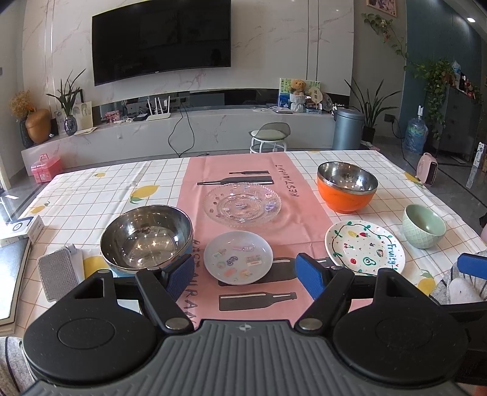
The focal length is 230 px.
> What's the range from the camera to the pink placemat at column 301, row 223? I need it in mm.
399 millimetres
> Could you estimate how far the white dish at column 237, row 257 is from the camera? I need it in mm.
325 millimetres
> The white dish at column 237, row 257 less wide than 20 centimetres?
Yes
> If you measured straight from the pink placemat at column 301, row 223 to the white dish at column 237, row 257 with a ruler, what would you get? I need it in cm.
14.2 centimetres
